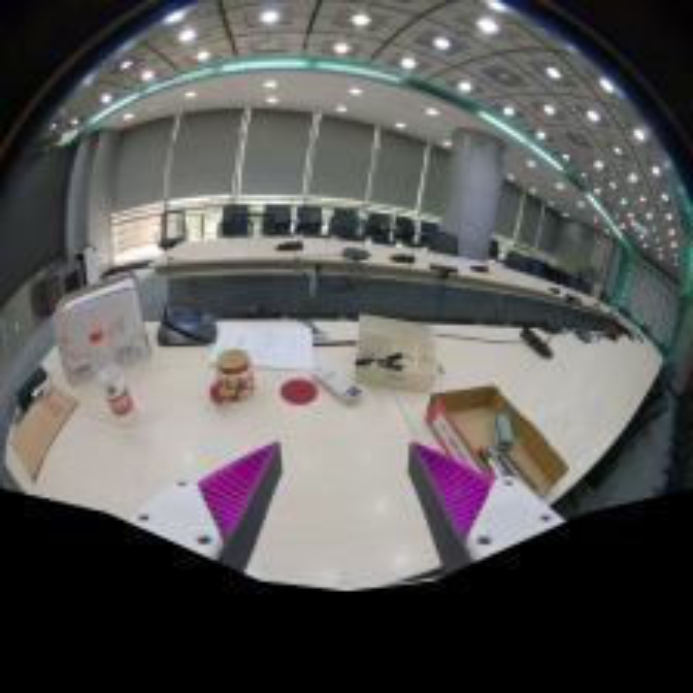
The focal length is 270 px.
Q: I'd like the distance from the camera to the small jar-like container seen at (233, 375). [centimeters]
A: Around 54 centimeters
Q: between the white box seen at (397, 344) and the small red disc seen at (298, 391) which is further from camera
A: The white box
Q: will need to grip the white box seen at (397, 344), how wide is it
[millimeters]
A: Around 226 millimeters
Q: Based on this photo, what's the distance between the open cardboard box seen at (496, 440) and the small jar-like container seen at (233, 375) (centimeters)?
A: Around 62 centimeters
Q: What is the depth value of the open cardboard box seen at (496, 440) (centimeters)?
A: Around 54 centimeters
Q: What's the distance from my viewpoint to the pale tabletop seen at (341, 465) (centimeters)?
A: Around 48 centimeters
